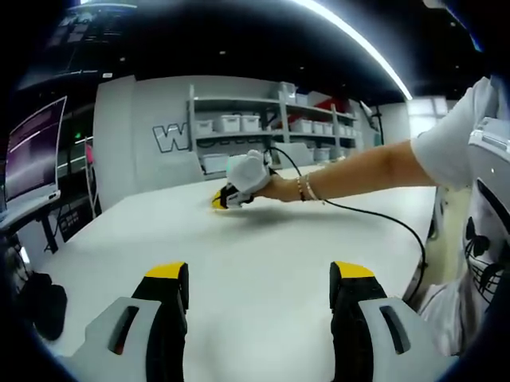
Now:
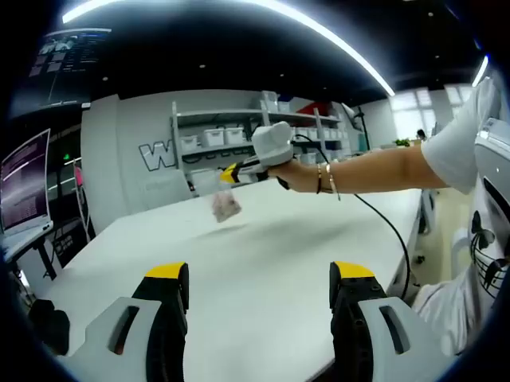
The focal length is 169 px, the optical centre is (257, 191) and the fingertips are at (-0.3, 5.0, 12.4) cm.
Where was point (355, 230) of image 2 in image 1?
[364, 225]
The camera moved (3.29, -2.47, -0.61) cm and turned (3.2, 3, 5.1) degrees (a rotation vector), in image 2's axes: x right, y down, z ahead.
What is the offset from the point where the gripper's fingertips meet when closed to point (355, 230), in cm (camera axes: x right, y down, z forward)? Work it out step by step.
In image 1: (364, 225)
Lens distortion: too large to triangulate
Depth ~ 28.0 cm
Right of the camera ~ 18.7 cm
Down from the camera ~ 7.5 cm
Offset = (right, down, depth) - fingertips = (18.7, 7.5, 28.0) - (-0.3, 5.0, 12.4) = (19.0, 2.5, 15.6) cm
Would the fingertips close on that exact spot? no
